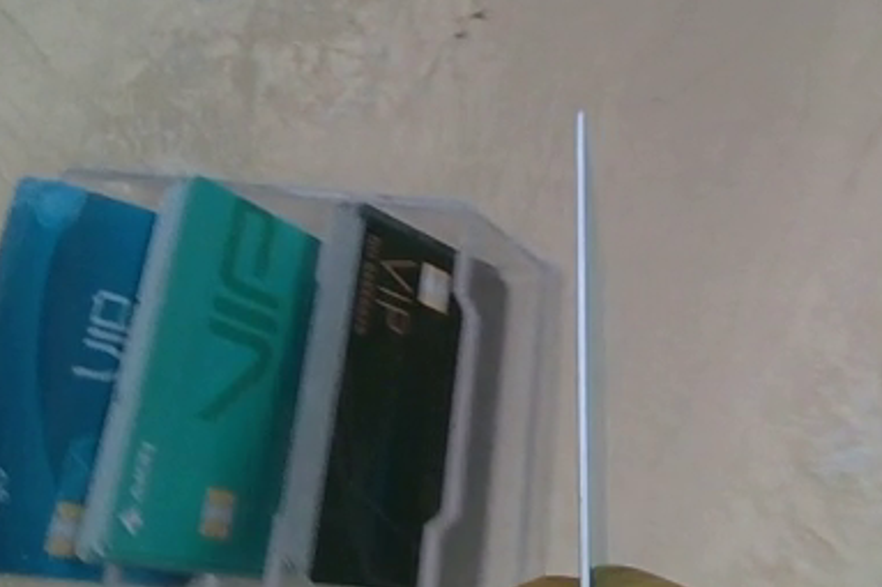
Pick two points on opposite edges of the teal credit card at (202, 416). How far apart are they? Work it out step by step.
Physical size ~ 8.8 cm
Edges: (167, 570), (252, 202)
Apparent size = sqrt((252 - 167)**2 + (570 - 202)**2) = 378 px
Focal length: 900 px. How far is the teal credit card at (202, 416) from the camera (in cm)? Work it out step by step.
Distance = focal length * physical size / apparent size = 900 * 8.8 / 378 = 21.0 cm
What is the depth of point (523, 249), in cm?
26.5
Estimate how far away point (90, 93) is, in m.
0.306
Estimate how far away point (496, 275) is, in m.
0.256
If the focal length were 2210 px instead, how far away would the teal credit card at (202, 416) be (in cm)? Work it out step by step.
Distance = focal length * physical size / apparent size = 2210 * 8.8 / 378 = 51.4 cm
